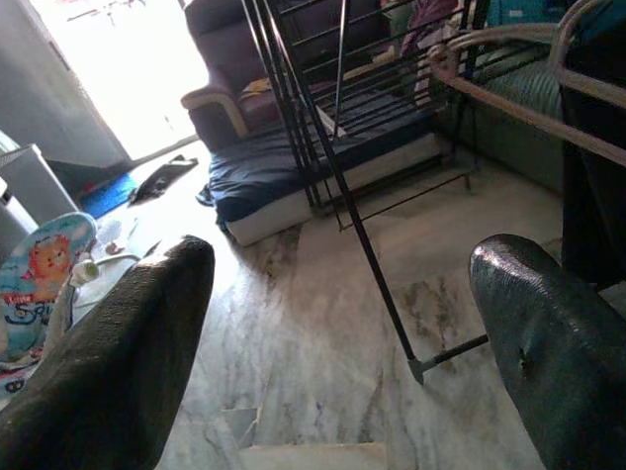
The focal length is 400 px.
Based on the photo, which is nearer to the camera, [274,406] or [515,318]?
[515,318]

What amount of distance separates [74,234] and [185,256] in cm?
147.6

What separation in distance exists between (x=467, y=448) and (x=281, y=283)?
706 mm

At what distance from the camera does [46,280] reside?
1.316 meters

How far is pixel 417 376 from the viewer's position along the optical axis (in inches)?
34.40

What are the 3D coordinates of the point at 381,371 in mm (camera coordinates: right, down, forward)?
(158, 316, 931)

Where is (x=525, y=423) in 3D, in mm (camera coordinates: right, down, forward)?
(42, 37, 78)

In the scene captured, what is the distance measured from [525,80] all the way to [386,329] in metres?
0.733

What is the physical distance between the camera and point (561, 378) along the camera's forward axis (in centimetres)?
6.5

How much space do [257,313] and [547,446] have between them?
1.176 metres

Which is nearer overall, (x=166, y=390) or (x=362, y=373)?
(x=166, y=390)

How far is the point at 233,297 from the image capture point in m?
1.304

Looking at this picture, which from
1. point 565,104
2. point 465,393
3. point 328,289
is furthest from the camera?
point 328,289

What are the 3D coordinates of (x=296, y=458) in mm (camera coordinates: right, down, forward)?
(-35, 465, 835)

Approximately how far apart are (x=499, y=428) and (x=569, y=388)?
838 millimetres

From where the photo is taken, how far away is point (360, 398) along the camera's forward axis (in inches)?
35.31

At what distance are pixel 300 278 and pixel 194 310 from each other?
3.904 ft

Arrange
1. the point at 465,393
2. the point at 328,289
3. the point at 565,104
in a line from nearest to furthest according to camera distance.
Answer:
1. the point at 565,104
2. the point at 465,393
3. the point at 328,289

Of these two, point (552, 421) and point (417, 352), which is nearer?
point (552, 421)

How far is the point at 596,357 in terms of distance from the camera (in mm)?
58

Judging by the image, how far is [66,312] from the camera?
3.739ft

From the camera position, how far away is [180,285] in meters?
0.081

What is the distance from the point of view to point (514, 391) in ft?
0.266
